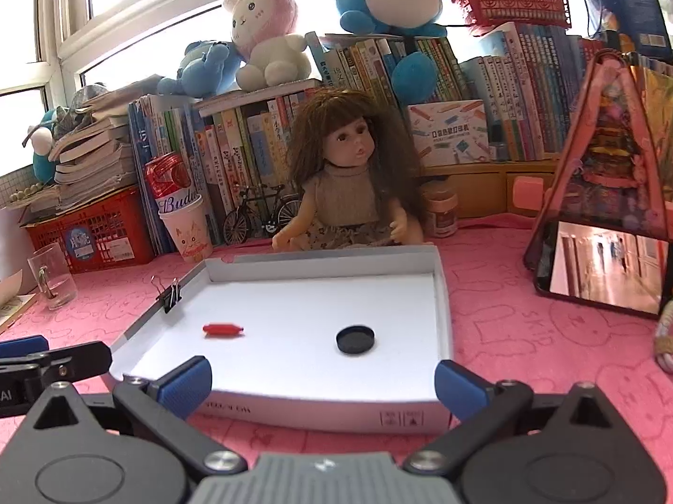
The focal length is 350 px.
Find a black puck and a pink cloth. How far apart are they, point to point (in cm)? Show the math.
Black puck: pixel (353, 340), depth ≈ 30.3 cm
Pink cloth: pixel (510, 331), depth ≈ 28.0 cm
Difference in the image plane ≈ 14.0 cm
Depth difference = 30.3 - 28.0 = 2.3 cm
Total distance = sqrt(difference in the image plane^2 + depth difference^2) = sqrt(14.0^2 + 2.3^2) = 14.2 cm
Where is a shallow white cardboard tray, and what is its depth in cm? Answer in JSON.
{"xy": [284, 374], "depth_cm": 28.4}
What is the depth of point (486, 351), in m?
0.265
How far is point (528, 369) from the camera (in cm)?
23.6
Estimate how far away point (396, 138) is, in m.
0.439
